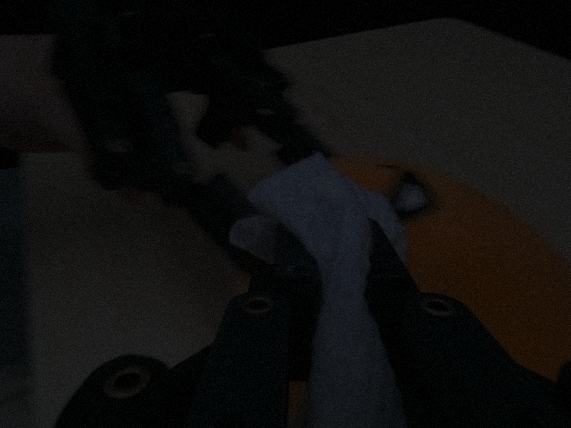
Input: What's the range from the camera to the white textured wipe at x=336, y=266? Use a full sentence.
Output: The distance from the camera to the white textured wipe at x=336, y=266 comes out to 0.080 metres.
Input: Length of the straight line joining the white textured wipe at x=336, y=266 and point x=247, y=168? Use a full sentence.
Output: The distance separating the white textured wipe at x=336, y=266 and point x=247, y=168 is roughly 0.239 metres.
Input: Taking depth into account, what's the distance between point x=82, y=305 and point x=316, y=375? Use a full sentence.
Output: As the crow flies, point x=82, y=305 to point x=316, y=375 is 0.188 metres.
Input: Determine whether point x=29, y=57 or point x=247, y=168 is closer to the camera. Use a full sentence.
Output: Out of point x=29, y=57 and point x=247, y=168, closest to the camera is point x=29, y=57.
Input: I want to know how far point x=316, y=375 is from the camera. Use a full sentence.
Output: The scene depth at point x=316, y=375 is 0.071 metres.
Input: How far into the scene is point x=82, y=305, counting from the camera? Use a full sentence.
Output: Point x=82, y=305 appears at a camera distance of 0.215 metres.
